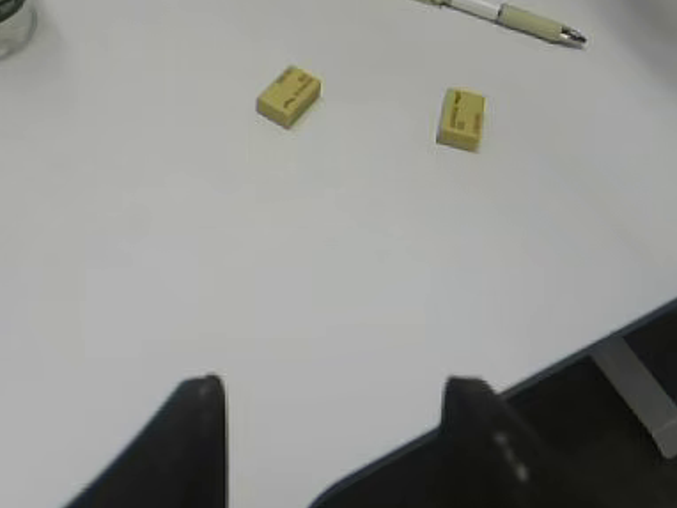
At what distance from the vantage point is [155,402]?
357 mm

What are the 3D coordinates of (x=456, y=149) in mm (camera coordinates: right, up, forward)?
(62, 55, 460)

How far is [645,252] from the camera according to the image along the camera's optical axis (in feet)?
1.439

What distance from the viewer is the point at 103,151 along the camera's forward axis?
0.426 m

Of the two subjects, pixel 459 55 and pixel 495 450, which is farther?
pixel 459 55

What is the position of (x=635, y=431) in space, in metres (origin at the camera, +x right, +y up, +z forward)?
(0.380, -0.226, 1.154)

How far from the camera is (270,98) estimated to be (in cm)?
44.7

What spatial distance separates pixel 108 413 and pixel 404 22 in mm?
289

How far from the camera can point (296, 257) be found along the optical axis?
407mm

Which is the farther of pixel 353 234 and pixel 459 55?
pixel 459 55

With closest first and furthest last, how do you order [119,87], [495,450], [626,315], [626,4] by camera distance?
1. [495,450]
2. [626,315]
3. [119,87]
4. [626,4]

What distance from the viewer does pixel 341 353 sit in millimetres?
383

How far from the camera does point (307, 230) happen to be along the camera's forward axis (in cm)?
41.7

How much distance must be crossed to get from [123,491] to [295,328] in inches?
11.75

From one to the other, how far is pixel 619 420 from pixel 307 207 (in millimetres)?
859

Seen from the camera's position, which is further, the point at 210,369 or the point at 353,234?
the point at 353,234

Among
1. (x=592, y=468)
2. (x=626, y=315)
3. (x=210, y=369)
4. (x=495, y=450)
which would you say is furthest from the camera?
(x=592, y=468)

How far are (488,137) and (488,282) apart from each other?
9.4 centimetres

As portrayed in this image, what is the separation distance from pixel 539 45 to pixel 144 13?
0.232m

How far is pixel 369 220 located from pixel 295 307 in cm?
6.3

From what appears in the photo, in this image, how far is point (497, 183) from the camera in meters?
0.451

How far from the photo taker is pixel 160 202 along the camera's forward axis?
414mm

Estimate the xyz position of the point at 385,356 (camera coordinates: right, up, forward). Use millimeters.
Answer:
(20, -45, 385)
